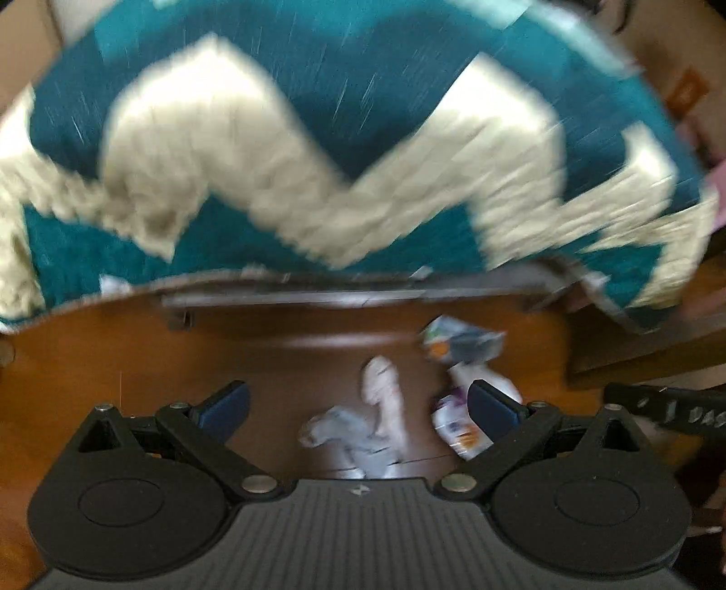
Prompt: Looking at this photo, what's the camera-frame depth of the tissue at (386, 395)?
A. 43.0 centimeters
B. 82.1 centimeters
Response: A

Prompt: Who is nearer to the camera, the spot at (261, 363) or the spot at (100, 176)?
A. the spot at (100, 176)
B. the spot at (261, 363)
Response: A

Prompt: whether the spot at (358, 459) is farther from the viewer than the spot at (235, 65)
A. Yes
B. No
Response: A

